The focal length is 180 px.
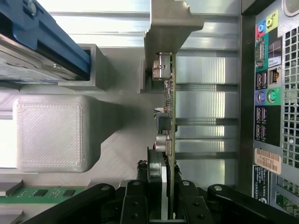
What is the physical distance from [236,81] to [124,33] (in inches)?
5.46

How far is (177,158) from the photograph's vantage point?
8.44 inches

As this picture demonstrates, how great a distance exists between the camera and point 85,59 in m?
0.15

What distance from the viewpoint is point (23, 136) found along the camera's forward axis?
0.06 meters

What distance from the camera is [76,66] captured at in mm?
138

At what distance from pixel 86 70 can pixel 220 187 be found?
0.13 meters

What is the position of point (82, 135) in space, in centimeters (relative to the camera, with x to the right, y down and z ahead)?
(-2.3, 0.7, 6.4)

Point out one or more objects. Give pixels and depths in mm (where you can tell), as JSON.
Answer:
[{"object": "gpu", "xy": [169, 107]}, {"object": "silver end bracket", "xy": [170, 23], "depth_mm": 80}]

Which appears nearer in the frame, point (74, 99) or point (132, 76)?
point (74, 99)

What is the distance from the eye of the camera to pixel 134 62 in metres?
0.20

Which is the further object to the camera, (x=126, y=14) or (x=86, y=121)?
(x=126, y=14)

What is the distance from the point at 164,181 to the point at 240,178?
0.13m

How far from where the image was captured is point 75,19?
206 millimetres

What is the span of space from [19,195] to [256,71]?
277 mm

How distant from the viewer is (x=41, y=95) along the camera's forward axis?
0.07 meters

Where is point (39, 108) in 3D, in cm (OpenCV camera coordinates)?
(-3.8, -0.2, 6.3)

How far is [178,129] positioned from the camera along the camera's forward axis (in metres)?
0.21

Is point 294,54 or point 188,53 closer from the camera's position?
point 294,54
